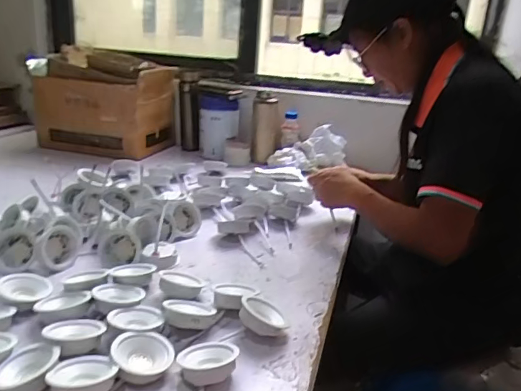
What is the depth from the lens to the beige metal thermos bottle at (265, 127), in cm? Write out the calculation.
Opposite edges: (267, 91), (264, 164)
Physical size across the line of sight: about 23.2 cm
Size in pixels = sqrt((267 - 264)^2 + (164 - 91)^2) = 73 px
Focal length: about 460 px
Depth = focal length * physical size / size in pixels = 460 * 23.2 / 73 = 146.2 cm
